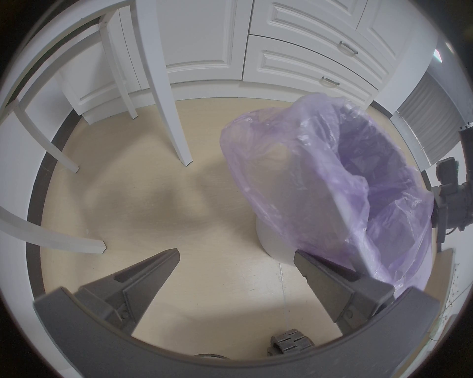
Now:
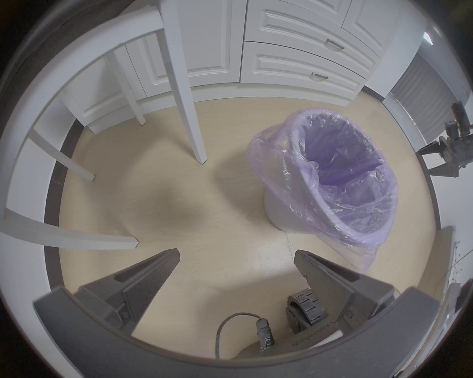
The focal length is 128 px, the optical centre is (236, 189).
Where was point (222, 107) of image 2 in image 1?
[220, 105]
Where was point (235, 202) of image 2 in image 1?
[219, 216]
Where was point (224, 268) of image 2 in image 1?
[197, 295]
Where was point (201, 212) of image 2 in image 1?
[176, 224]
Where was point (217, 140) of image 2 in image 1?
[208, 140]
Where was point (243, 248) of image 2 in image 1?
[223, 274]
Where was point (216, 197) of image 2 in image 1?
[196, 207]
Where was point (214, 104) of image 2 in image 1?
[212, 102]
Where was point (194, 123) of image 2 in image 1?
[172, 113]
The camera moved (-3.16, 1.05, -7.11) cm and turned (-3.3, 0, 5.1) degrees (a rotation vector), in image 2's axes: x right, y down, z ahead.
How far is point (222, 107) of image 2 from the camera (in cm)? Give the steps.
In image 1: (220, 105)
Lens distortion: too large to triangulate
Depth by eye ≈ 50.5 cm
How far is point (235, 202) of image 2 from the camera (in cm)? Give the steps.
In image 1: (219, 216)
Lens distortion: small
Without the rotation = (219, 216) rotated by (3.3, 0, -5.1) degrees = (221, 210)
Disparity in x = 221 - 235 = -14 px
Pixels from centre = 221 - 236 = -15 px
Depth = (focal length * move right - pixels from centre * move ahead) / disparity = (128 * (-3.16) - (-15) * (-7.11)) / (-14) = (-404.48 - 106.65) / (-14) = -511.13 / (-14) = 36.5 cm
